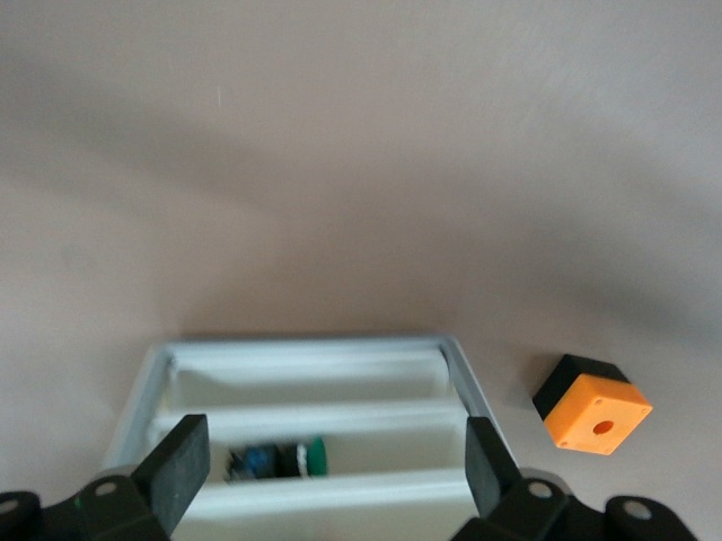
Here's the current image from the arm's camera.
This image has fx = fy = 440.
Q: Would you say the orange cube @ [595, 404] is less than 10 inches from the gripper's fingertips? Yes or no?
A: No
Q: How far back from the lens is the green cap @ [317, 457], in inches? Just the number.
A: 14.0
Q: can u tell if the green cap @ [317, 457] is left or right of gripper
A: left
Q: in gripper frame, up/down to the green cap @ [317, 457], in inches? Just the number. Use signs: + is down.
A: +4.0
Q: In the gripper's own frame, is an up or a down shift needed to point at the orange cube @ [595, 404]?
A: down
